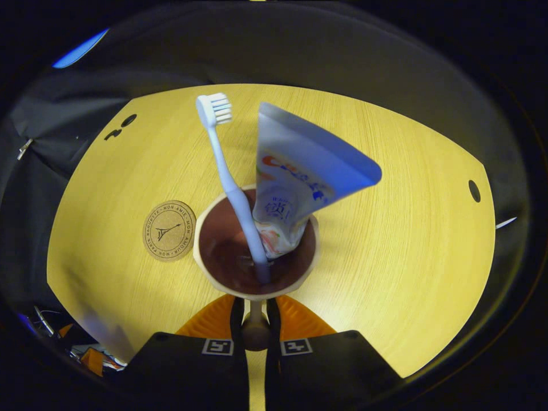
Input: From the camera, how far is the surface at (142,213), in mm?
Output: 228 mm
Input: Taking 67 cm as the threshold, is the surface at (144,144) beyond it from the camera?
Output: nope
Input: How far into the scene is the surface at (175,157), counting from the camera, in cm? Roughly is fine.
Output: 26 cm
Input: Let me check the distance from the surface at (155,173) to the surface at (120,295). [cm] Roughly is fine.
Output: 24 cm
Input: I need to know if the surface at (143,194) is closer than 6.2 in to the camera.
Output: nope
